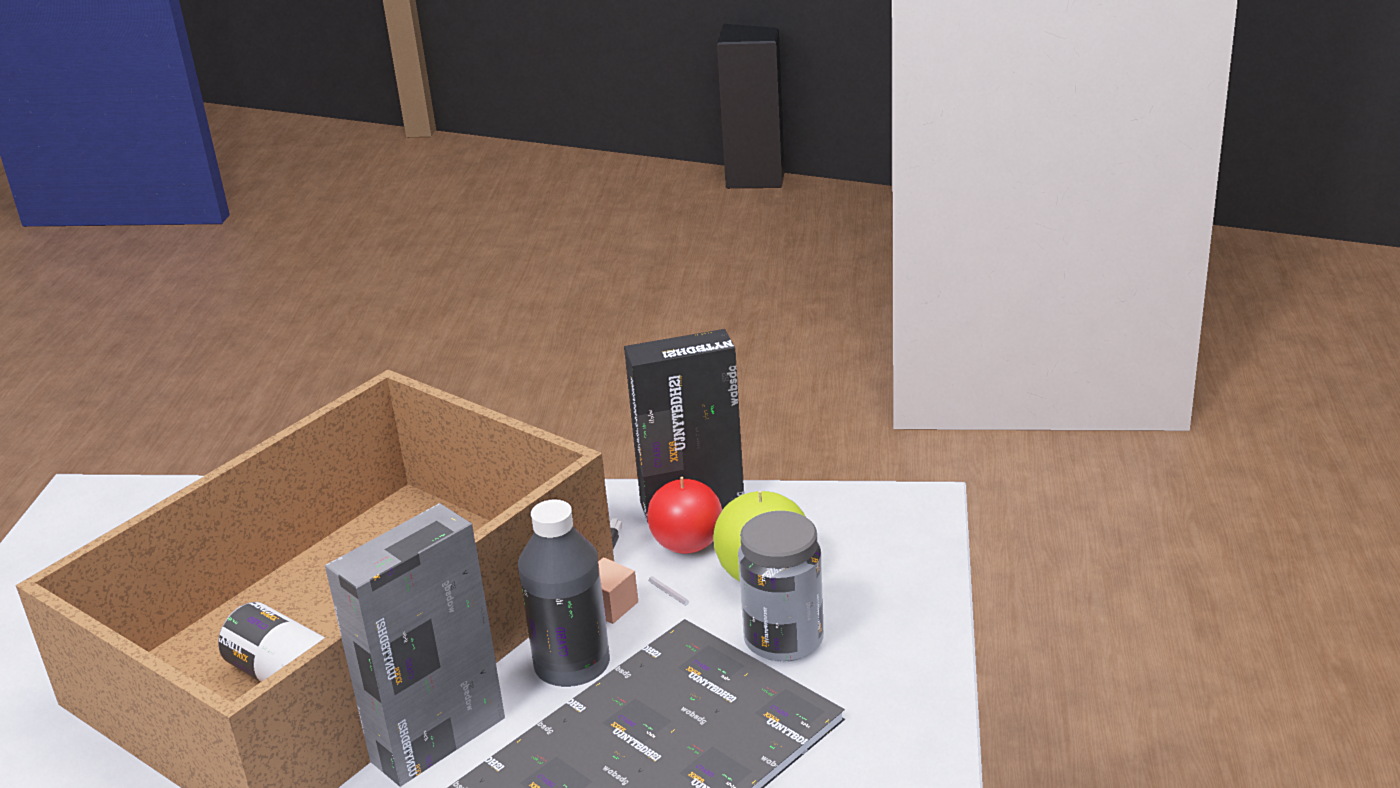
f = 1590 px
- depth order the spot at <159, 396> vs the spot at <22, 741> - farther: The spot at <159, 396>.
- depth order the spot at <734, 314> vs the spot at <971, 780> - farther: The spot at <734, 314>.
- depth order the jar near <781, 586> vs the spot at <1064, 402> - farther: The spot at <1064, 402>.
- depth order the box near <686, 414> vs the spot at <758, 785> - farther: The box near <686, 414>.
- range to the spot at <622, 555>: 139 centimeters.
- dist the jar near <781, 586> to the box near <686, 414>: 22 centimeters.
